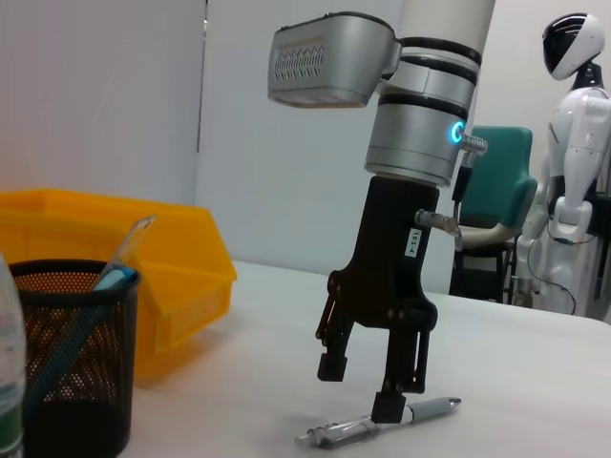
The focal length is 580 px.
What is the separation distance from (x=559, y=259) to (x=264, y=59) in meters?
1.30

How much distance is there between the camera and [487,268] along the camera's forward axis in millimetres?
2567

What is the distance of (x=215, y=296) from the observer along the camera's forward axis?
510 millimetres

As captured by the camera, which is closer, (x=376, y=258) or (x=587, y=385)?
(x=376, y=258)

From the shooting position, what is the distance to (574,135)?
5.863 ft

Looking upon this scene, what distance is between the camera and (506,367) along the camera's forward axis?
54.8 cm

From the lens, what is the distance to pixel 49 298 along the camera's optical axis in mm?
306

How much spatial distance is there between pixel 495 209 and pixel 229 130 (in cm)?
112.9

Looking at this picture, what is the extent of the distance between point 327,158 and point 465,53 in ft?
1.67

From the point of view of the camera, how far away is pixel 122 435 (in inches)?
13.78

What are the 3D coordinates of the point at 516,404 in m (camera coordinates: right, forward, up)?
(0.174, 0.470, -0.139)

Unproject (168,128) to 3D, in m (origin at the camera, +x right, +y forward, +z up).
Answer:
(-0.180, 0.807, 0.143)

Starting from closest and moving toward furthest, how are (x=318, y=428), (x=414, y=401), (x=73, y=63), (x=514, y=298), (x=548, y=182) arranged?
(x=318, y=428) < (x=414, y=401) < (x=73, y=63) < (x=548, y=182) < (x=514, y=298)

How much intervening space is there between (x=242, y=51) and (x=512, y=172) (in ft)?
3.82

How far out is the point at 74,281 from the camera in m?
0.38

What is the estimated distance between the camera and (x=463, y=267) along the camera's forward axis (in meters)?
2.54

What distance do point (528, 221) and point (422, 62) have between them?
2.09 m

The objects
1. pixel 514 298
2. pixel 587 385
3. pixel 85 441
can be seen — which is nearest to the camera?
pixel 85 441

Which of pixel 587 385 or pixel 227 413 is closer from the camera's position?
pixel 227 413

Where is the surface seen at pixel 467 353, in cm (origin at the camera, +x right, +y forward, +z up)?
(16.6, 57.8, -12.1)

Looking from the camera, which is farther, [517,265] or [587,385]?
[517,265]

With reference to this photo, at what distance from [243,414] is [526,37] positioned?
8.244 ft

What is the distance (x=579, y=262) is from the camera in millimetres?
1775
